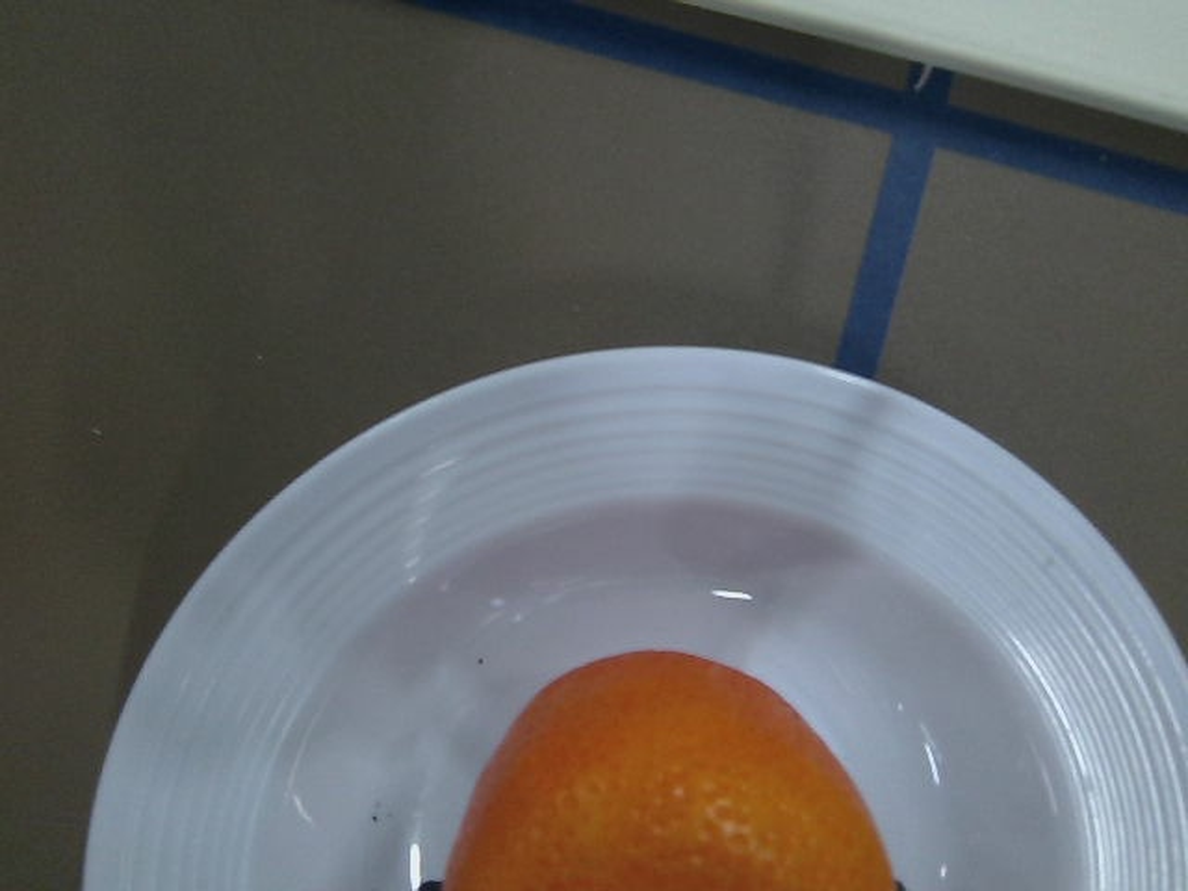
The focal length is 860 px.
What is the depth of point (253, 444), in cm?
19.2
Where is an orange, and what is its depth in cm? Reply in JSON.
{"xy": [658, 771], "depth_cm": 13.0}
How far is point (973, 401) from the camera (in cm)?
19.7
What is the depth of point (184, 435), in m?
0.192
